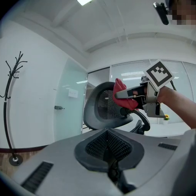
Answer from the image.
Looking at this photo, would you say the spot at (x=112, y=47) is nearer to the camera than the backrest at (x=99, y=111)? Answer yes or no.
no
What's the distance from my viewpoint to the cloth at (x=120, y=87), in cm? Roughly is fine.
20
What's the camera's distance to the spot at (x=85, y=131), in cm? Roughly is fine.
221
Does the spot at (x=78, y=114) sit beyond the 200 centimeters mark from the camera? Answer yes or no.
no
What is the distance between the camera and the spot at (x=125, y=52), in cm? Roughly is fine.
144
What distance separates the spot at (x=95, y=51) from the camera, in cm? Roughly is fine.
219
